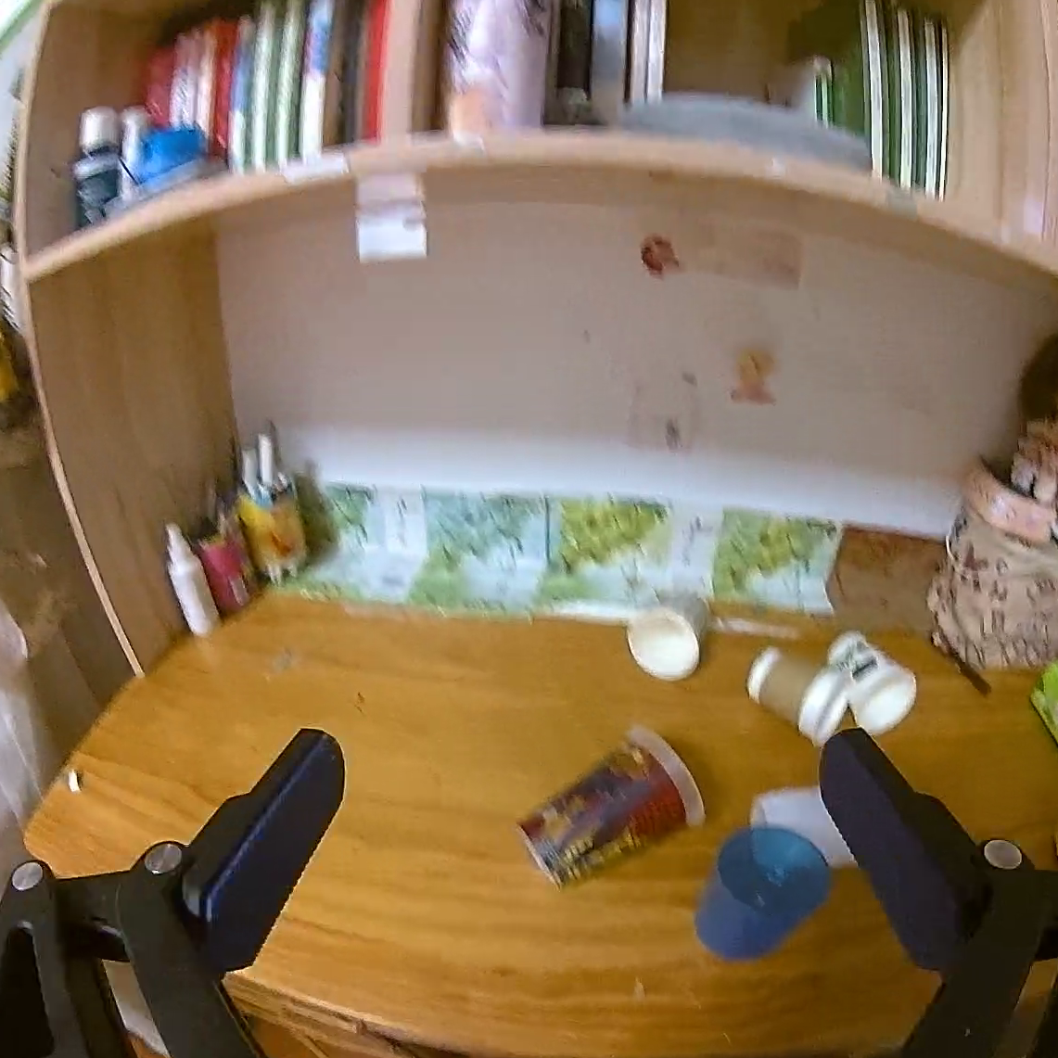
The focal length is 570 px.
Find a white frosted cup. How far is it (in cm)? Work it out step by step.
Pixel: (665, 638)
Opposite edges: (668, 598), (668, 680)
Size in the image = 680 - 598 = 82 px
Real size ≈ 8.3 cm
Distance from the camera = focal length · real size / size in the image = 570 · 8.3 / 82 = 57.7 cm
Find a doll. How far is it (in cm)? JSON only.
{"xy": [1056, 450], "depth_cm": 46.4}
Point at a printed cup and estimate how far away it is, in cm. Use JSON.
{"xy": [639, 793], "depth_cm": 35.9}
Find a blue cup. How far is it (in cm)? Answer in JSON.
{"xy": [768, 881], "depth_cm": 28.5}
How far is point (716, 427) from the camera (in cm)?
60.1
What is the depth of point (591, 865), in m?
0.35
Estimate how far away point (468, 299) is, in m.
0.55
